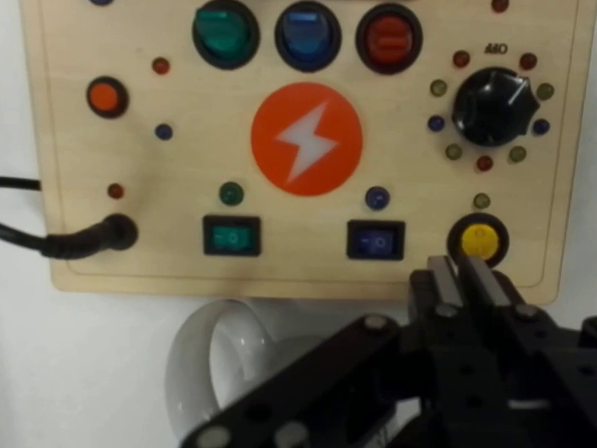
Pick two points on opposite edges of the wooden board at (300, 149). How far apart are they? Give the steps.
Real size ≈ 19.3 cm
Endpoints: (38, 149), (576, 149)
Apparent size = 576 - 38 = 538 px
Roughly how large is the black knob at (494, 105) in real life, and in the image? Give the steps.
Real size ≈ 2.5 cm
Endpoints: (477, 144), (511, 71)
Apparent size = sqrt((511 - 477)^2 + (144 - 71)^2) = 81 px
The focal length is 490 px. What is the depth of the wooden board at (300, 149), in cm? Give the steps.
Depth = focal length * real size / apparent size = 490 * 19.3 / 538 = 17.6 cm
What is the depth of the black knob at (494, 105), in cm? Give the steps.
Depth = focal length * real size / apparent size = 490 * 2.5 / 81 = 15.1 cm
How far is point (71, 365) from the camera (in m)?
0.226
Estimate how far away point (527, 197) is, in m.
0.178
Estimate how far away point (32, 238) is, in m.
0.148
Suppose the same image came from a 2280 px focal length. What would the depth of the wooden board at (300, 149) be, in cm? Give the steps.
Depth = focal length * real size / apparent size = 2280 * 19.3 / 538 = 81.8 cm
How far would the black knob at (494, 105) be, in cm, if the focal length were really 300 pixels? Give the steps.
Depth = focal length * real size / apparent size = 300 * 2.5 / 81 = 9.3 cm
